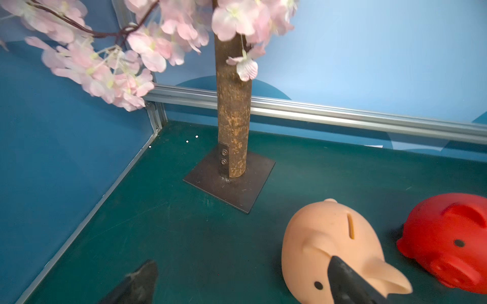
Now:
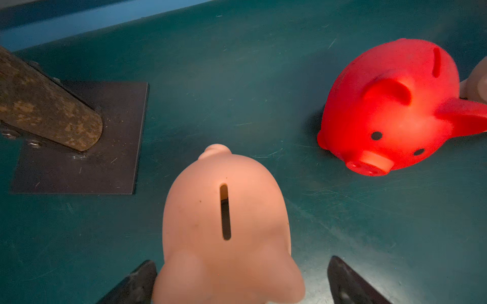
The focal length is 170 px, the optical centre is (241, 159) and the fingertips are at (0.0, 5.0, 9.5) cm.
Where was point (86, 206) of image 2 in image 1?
[217, 206]
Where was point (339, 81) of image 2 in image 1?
[421, 205]
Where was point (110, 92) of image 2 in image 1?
[254, 157]
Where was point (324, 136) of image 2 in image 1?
[405, 240]
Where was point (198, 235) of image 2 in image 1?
[333, 229]
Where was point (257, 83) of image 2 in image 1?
[347, 189]
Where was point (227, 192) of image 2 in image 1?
[351, 218]
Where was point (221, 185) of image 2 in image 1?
[347, 213]
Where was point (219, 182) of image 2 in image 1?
[346, 211]
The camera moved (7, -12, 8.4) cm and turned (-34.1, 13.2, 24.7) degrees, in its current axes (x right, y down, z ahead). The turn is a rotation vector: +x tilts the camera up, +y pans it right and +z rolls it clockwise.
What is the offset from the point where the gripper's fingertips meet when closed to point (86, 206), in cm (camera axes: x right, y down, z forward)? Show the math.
In image 1: (217, 206)
Lens distortion: small
Corrected for the turn = (217, 206) rotated by (34.1, -13.2, -24.7) degrees = (176, 120)
Disparity in x = 176 - 86 = 90 px
Pixels from centre = 176 - 241 = -65 px
Depth = (focal length * move right - pixels from centre * move ahead) / disparity = (170 * 7 - (-65) * 8.4) / 90 = (1190 - (-546)) / 90 = 1736 / 90 = 19.3 cm
Right of the camera: about -17.5 cm
Down from the camera: about 5.0 cm
Offset = (right, down, depth) - fingertips = (-17.5, 5.0, 19.3) - (0.0, 5.0, 9.5) = (-17.5, 0.0, 9.8) cm
Between the fingers? no
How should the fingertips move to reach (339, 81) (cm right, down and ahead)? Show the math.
In image 1: (421, 205)
Lens distortion: small, but non-square pixels can throw off triangulation
Depth by eye: about 17.0 cm
Right of the camera: about 9.9 cm
Down from the camera: about -7.3 cm
Offset = (right, down, depth) - fingertips = (9.9, -7.3, 17.0) - (0.0, 5.0, 9.5) = (9.9, -12.3, 7.5) cm
Between the fingers? no
